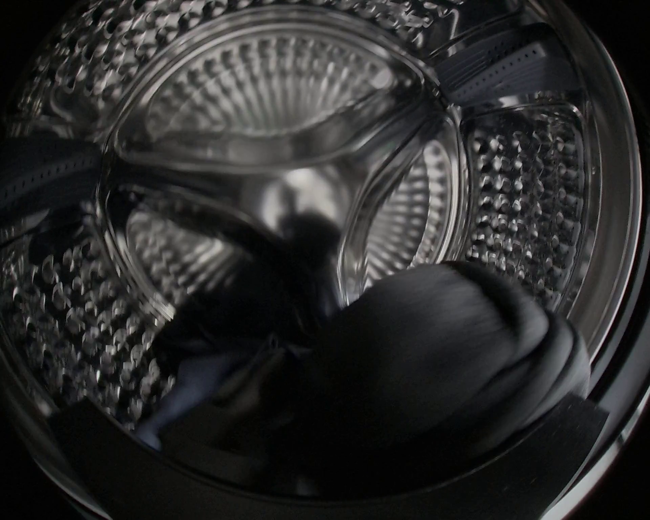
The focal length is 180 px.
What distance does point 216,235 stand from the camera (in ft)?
0.51

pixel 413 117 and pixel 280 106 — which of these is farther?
pixel 413 117

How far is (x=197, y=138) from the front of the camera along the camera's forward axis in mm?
120

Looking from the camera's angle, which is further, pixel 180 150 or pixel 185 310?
pixel 185 310

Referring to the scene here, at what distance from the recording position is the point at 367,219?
173mm

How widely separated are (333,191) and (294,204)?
0.04m

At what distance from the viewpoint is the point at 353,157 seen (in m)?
0.15

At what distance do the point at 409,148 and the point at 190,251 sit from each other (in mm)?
263

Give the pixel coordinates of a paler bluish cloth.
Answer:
(182, 392)

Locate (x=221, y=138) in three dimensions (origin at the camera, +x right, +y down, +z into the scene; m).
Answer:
(-0.092, -0.108, 0.123)

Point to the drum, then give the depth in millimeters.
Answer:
(285, 136), 132 millimeters

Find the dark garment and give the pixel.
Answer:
(432, 352)

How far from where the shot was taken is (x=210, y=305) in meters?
0.20

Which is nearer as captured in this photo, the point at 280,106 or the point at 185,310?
the point at 280,106

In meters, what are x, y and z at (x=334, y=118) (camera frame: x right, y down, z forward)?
(0.009, -0.128, 0.134)

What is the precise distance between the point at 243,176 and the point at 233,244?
0.07 metres

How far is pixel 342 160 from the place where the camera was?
0.15 meters

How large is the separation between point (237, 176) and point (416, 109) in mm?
212

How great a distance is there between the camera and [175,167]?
0.404 ft

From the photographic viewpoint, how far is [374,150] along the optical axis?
15.0cm
